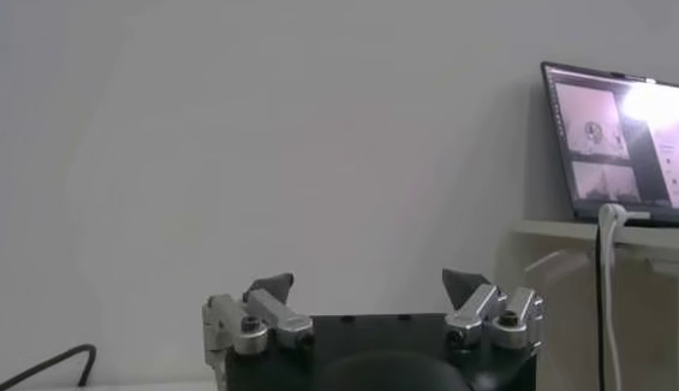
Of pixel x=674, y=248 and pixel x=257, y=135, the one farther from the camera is pixel x=257, y=135.
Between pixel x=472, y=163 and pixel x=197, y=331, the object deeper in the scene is pixel x=472, y=163.
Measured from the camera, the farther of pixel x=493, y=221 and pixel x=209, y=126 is pixel x=493, y=221.
